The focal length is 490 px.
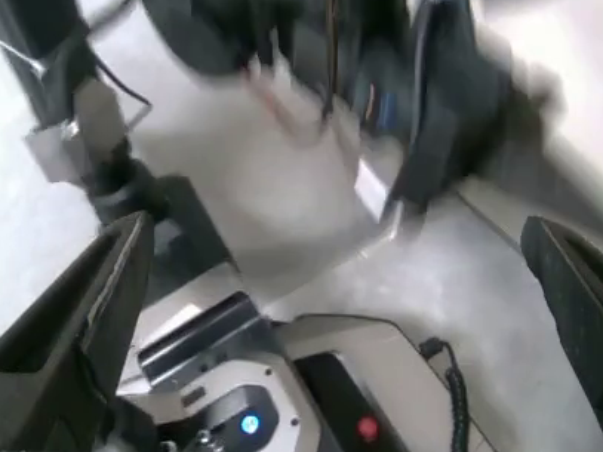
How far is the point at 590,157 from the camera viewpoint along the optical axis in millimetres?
646

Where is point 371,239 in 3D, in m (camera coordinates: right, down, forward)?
(0.152, 0.029, 1.060)

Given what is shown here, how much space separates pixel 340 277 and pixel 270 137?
35.3 cm

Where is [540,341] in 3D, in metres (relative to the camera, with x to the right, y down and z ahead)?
(0.417, 0.202, 0.835)

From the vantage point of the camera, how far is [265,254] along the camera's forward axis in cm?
100.7

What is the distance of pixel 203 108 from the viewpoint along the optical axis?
0.750 m

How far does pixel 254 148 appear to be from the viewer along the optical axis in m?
0.832

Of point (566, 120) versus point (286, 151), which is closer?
point (566, 120)

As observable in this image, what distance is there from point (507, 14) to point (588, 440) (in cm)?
63.8

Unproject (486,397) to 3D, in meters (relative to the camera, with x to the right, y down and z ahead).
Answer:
(0.311, 0.289, 0.802)

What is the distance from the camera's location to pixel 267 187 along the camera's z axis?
2.937 feet

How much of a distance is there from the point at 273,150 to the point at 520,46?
1.349 ft

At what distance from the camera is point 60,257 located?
78.3 centimetres

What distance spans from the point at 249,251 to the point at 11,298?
423 millimetres

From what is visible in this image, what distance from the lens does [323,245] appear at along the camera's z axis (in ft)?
3.485

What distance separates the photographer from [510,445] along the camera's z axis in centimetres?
74.9

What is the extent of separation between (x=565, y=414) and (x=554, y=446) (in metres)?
0.056

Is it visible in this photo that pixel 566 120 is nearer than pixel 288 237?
Yes

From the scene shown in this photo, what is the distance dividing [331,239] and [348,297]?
140mm

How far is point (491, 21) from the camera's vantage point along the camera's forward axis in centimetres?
67.0
